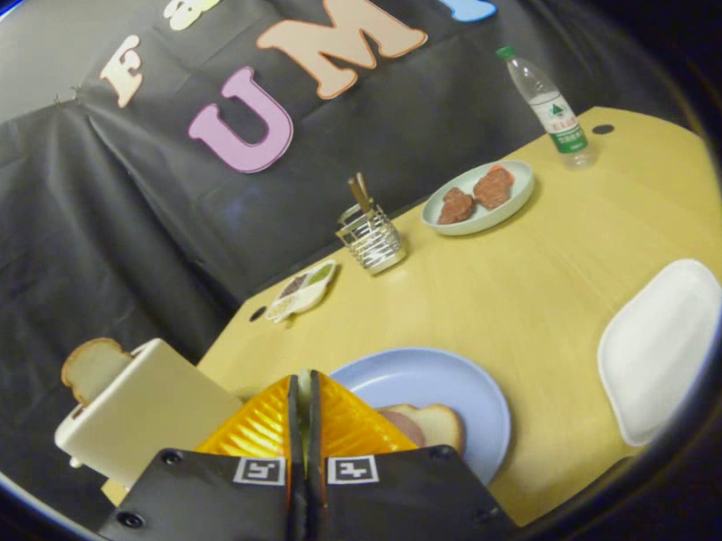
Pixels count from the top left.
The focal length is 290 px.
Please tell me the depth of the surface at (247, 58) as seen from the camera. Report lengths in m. That's 0.579m.
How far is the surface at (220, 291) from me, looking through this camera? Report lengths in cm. Its depth is about 95.0cm.
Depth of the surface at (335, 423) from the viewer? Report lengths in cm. About 9.7cm.
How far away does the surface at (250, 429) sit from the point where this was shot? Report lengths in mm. Close to 87mm.
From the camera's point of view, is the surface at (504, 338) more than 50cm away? No
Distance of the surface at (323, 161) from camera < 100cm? Yes
